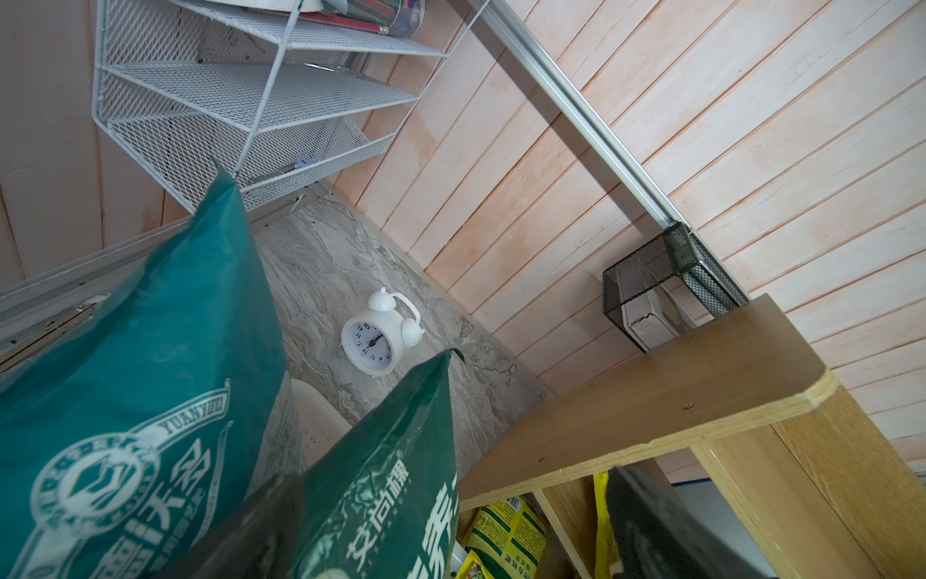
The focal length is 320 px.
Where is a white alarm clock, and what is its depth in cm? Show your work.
Pixel: (381, 334)
Edge pixels: (360, 312), (404, 354)
Size in the image = √((404 − 360)² + (354 − 312)²) = 61 px
Actual size ≈ 7.5 cm
Depth = focal length × actual size ÷ size in the image = 320 × 7.5 ÷ 61 = 39.3 cm
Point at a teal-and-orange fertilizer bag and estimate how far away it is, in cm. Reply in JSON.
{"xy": [111, 495], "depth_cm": 7.9}
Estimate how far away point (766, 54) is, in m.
0.398
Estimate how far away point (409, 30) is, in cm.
40.5
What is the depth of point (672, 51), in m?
0.417
